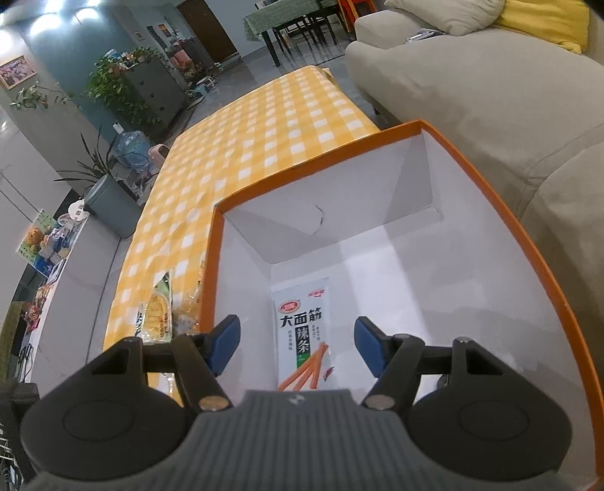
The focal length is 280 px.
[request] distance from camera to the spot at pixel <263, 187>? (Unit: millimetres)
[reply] About 256 mm from the camera.
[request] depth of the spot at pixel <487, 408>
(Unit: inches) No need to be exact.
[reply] Estimated at 2 in.
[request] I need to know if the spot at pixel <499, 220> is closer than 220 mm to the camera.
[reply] Yes
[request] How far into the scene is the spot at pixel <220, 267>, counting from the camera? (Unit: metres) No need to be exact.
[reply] Looks like 0.23 m.
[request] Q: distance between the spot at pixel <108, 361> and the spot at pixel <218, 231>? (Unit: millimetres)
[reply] Just about 187 mm.
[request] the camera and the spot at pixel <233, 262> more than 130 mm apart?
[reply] Yes
